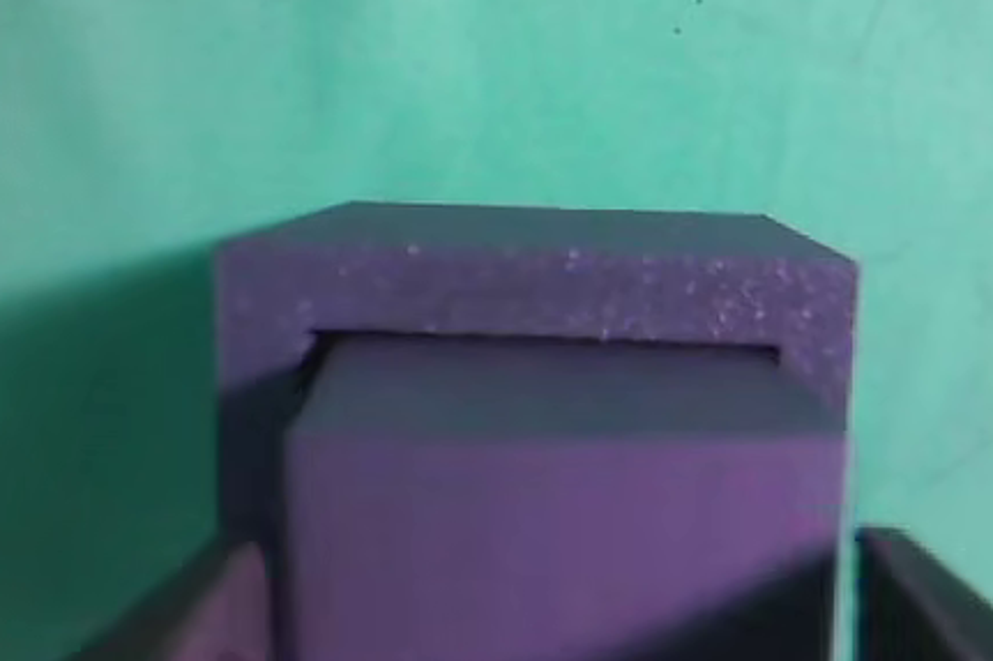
* **the cube block at pixel (561, 530) depth estimate:** 0.104 meters
